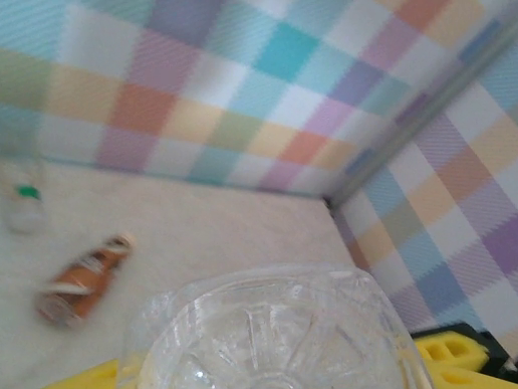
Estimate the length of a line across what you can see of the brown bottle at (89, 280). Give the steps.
Actual size ≈ 5.3 cm
Opposite edges: (73, 262), (102, 293)
Apparent size = √((102 - 73)² + (293 - 262)²) = 42 px
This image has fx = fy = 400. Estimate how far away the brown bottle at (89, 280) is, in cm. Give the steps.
Depth = focal length · actual size / apparent size = 400 · 5.3 / 42 = 50.5 cm
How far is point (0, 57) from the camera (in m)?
0.487
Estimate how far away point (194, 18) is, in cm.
53.1
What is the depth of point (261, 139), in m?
0.780
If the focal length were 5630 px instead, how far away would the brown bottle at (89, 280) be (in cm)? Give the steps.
Depth = focal length · actual size / apparent size = 5630 · 5.3 / 42 = 710.5 cm
